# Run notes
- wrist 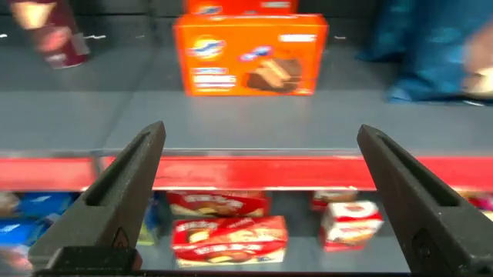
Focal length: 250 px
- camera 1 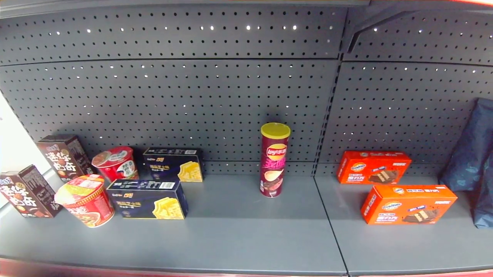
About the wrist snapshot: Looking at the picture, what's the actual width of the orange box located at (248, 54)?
Approximately 102 millimetres.
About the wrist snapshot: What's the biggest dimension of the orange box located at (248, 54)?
Approximately 181 millimetres.
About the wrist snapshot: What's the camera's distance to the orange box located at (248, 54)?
Approximately 321 millimetres.
